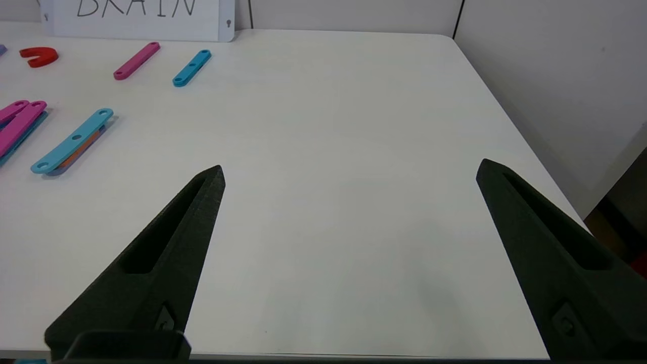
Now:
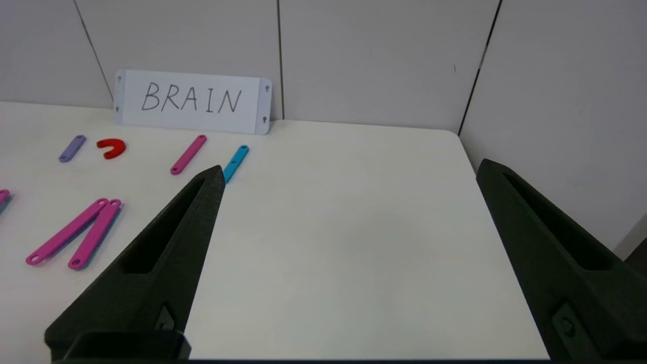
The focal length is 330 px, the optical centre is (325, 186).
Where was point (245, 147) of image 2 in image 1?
[207, 52]
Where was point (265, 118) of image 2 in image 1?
[229, 22]
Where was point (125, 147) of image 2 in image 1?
[57, 56]
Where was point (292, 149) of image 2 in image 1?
[263, 54]
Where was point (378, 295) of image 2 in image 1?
[373, 182]
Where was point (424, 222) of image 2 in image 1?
[422, 114]
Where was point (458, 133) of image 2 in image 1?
[453, 36]
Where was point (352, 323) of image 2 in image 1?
[341, 211]
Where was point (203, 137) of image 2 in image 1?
[155, 44]
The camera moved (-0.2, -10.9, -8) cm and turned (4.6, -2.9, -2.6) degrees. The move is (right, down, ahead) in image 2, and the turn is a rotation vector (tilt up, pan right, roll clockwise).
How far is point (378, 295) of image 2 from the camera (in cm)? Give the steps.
Match in image 1: (373, 182)
Lens distortion: small
With the camera's turn undone = (373, 182) rotated by (-4.6, 2.9, 2.6) degrees = (390, 211)
Shift in y = 211 - 295 = -84 px
Pixels from centre = 211 - 186 = 25 px
Depth = (focal length * move down - pixels from centre * move ahead) / shift = (330 * (-10.9) - 25 * (-8)) / (-84) = (-3597 - (-200)) / (-84) = -3397 / (-84) = 40.4 cm
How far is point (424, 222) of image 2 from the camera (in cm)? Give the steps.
Match in image 1: (422, 114)
Lens distortion: small
With the camera's turn undone = (422, 114) rotated by (-4.6, 2.9, 2.6) degrees = (442, 145)
Shift in y = 145 - 222 = -77 px
Pixels from centre = 145 - 186 = -41 px
Depth = (focal length * move down - pixels from centre * move ahead) / shift = (330 * (-10.9) - (-41) * (-8)) / (-77) = (-3597 - 328) / (-77) = -3925 / (-77) = 51.0 cm
